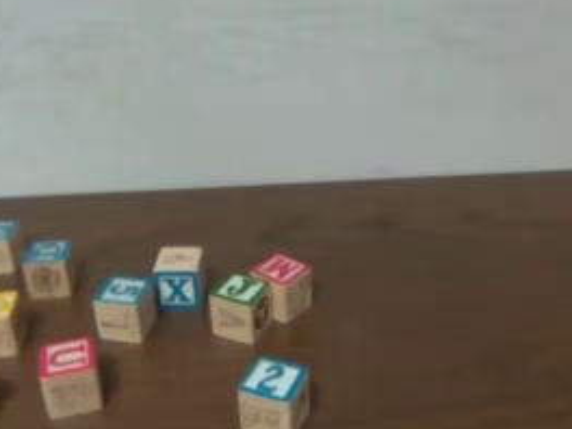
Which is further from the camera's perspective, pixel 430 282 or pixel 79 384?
pixel 430 282

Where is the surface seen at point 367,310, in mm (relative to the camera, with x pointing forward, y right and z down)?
(472, 53, 64)

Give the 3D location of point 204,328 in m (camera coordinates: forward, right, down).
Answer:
(0.460, -0.053, 0.074)

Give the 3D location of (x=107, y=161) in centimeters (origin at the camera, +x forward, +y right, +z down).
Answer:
(62.7, -16.1, -4.8)

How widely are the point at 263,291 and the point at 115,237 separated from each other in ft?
0.58

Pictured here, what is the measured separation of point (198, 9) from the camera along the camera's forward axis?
0.57 m

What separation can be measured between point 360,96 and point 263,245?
16.0 cm

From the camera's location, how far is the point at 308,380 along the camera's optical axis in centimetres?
37.9

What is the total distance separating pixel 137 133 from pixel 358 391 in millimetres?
321

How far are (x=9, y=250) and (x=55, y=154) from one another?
0.13 meters

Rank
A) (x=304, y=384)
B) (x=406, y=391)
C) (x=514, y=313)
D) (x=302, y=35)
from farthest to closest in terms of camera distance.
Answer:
(x=302, y=35)
(x=514, y=313)
(x=406, y=391)
(x=304, y=384)

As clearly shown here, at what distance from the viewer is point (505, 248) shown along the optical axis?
0.54 metres

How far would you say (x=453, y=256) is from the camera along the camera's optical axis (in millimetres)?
525

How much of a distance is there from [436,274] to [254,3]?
25.8 centimetres

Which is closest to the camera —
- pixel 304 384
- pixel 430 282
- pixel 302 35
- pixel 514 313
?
pixel 304 384

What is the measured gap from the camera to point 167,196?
62.9 centimetres

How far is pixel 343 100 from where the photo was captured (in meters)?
0.61

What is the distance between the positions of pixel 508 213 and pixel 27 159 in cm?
41.9

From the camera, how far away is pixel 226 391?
0.41 meters

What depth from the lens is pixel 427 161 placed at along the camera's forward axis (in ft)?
2.09

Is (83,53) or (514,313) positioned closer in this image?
(514,313)

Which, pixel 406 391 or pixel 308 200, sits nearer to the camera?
pixel 406 391

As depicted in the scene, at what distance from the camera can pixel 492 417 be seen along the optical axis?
1.262ft
